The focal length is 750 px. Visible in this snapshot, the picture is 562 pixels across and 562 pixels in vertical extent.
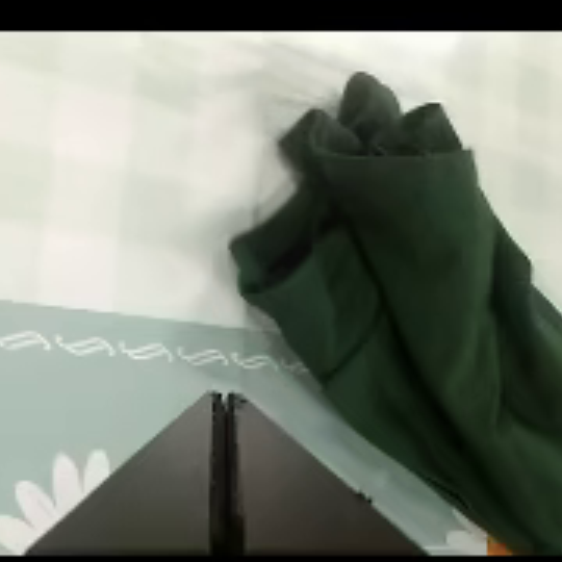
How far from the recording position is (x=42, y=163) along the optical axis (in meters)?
0.372

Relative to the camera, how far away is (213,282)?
0.424 meters

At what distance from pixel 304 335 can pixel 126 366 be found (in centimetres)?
10.2

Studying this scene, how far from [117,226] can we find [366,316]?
0.518ft

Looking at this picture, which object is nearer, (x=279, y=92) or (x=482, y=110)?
(x=279, y=92)

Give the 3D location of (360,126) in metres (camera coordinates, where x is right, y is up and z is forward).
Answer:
(0.049, 0.096, 0.470)

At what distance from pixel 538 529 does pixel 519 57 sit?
35.4 centimetres

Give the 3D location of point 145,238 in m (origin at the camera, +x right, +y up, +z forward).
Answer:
(-0.073, 0.023, 0.402)

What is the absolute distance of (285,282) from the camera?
16.25 inches

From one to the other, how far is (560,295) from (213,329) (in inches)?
12.40

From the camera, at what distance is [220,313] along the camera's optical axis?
424 millimetres

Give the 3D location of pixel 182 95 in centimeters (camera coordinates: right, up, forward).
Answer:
(-5.5, 10.5, 42.3)

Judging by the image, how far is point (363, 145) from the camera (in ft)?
1.539

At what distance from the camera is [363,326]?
450mm

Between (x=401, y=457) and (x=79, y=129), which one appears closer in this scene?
(x=79, y=129)

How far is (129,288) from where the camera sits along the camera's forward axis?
15.50 inches

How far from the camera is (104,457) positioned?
0.377 m

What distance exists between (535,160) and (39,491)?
0.443 metres

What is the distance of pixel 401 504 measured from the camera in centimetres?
48.9

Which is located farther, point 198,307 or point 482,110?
point 482,110

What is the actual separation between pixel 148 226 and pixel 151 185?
0.89 inches
